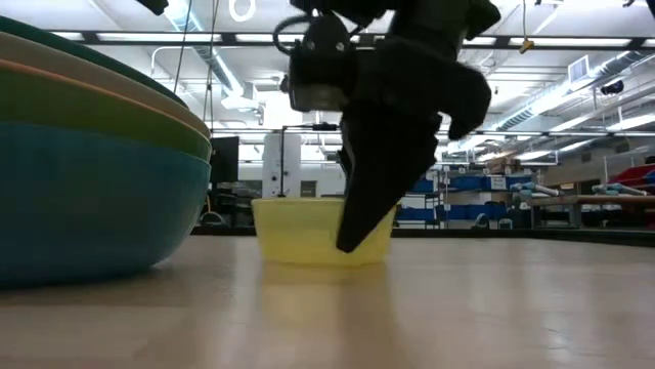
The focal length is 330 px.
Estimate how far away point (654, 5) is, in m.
0.359
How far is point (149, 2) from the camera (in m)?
0.403
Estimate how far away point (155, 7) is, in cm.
40.7
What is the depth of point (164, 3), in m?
0.377
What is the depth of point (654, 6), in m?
0.360
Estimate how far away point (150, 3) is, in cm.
40.4
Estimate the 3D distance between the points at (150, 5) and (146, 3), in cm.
0.5
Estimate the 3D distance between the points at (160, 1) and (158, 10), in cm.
4.1
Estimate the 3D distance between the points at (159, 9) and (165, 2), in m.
0.040
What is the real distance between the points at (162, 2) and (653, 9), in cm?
54.0
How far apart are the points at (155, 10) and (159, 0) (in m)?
0.042
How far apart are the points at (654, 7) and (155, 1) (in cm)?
54.5
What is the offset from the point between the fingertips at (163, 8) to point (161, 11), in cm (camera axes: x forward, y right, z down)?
1.4, -1.0, -0.4
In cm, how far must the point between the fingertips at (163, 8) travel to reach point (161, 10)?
1.8
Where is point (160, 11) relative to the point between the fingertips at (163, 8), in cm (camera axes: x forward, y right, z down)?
1.4, -1.1, -0.3
